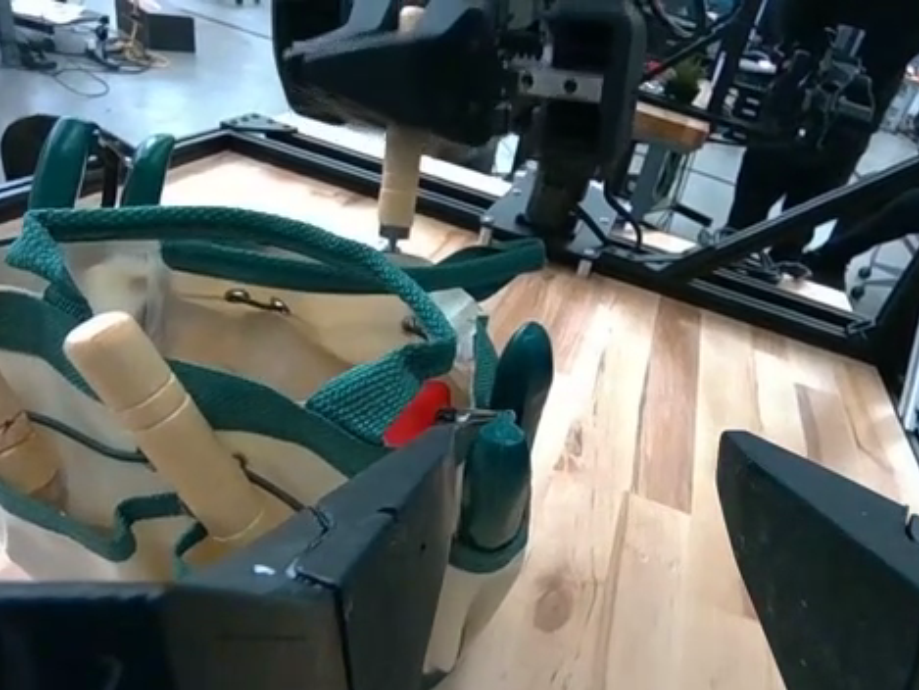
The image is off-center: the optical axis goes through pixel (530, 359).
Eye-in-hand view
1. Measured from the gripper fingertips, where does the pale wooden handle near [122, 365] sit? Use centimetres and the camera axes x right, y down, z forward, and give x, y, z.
[-9.7, -1.7, 2.4]
